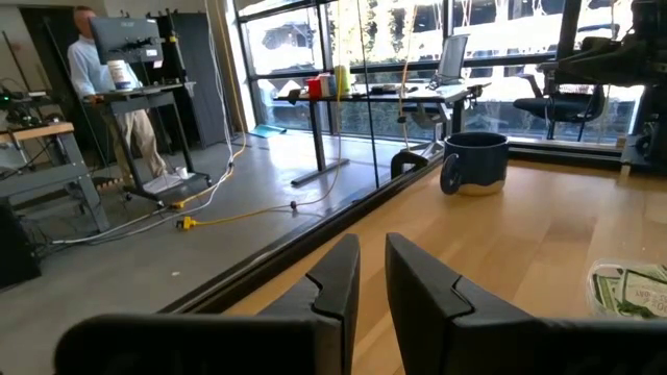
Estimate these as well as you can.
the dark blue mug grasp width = 10.9 centimetres
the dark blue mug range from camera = 55.1 centimetres
